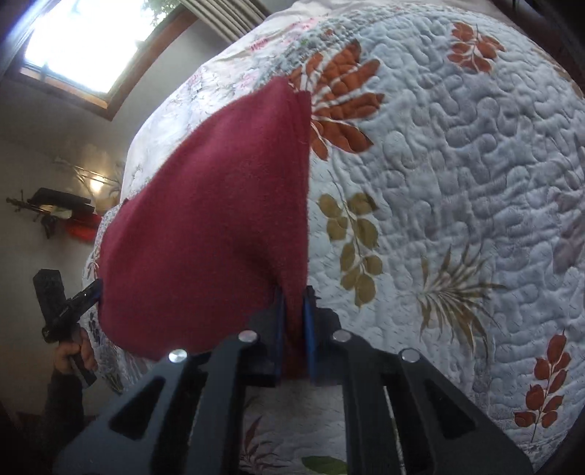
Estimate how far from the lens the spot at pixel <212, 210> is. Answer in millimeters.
148 millimeters, roughly.

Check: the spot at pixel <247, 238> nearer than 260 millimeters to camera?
yes

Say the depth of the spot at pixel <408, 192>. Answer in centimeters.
I'd say 17 centimeters.

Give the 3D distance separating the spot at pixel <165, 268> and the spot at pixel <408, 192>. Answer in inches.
Somewhere around 8 inches.

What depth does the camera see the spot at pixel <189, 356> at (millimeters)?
Estimated at 66 millimeters.

